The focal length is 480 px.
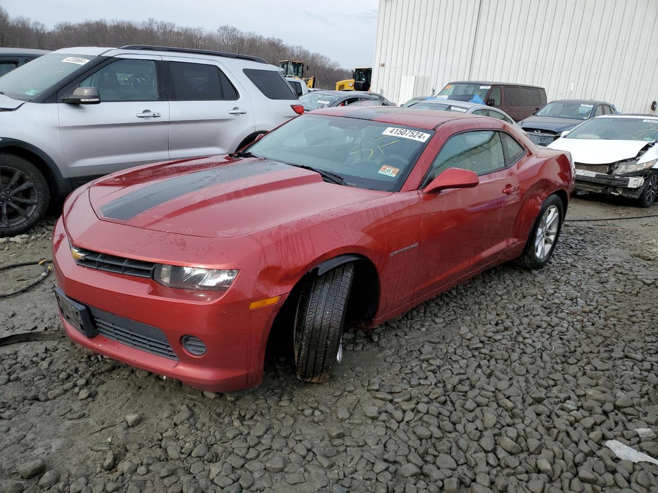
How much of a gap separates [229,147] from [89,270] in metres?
3.94

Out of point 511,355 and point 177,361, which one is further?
point 511,355

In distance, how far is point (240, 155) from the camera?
3.81 m

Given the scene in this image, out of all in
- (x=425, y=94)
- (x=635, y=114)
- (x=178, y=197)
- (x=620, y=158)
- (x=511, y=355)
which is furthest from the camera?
(x=425, y=94)

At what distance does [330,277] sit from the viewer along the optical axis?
8.29 ft

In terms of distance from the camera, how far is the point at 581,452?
2.38m

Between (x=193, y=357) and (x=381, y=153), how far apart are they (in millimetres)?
1864

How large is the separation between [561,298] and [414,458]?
2545 mm

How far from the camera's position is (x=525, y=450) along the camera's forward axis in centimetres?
239

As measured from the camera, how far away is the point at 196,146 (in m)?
5.82

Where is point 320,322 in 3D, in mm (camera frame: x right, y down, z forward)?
(-46, 387, 2463)

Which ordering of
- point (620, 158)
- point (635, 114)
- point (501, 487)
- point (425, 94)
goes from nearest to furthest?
point (501, 487), point (620, 158), point (635, 114), point (425, 94)

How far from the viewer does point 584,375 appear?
304 cm

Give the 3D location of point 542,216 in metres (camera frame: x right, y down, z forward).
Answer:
(1.99, -0.28, 4.49)

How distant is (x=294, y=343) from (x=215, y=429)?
1.83ft

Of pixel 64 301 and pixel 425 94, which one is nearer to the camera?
pixel 64 301

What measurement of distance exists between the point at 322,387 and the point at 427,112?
2.44 metres

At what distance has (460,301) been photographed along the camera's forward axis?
3984 millimetres

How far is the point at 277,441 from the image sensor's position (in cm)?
230

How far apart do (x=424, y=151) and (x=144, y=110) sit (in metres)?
3.52

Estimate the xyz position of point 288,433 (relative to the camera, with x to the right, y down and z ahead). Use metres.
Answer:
(-0.20, 0.92, 2.37)

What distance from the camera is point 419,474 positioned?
219 centimetres

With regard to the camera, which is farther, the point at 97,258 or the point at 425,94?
the point at 425,94
